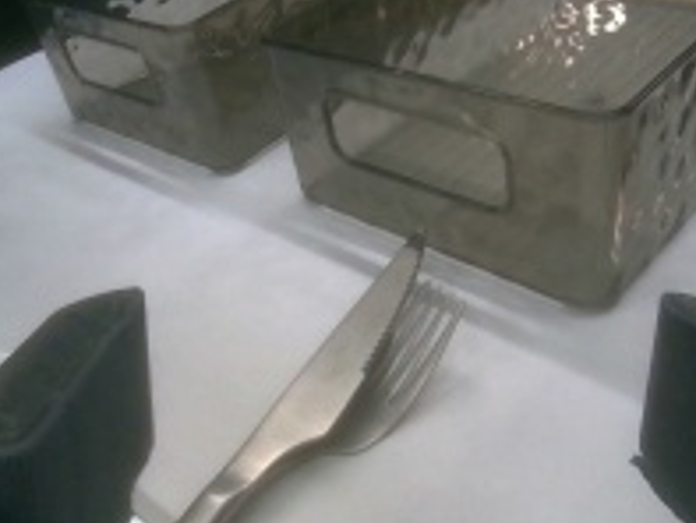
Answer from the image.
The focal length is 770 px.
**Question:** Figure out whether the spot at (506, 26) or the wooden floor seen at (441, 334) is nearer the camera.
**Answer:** Wooden floor not visible

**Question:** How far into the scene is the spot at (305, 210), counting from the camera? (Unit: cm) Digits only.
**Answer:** 34.3

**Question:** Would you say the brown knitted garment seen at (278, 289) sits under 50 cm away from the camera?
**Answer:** Not visible

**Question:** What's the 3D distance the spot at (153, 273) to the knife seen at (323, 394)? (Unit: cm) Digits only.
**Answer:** 12.1

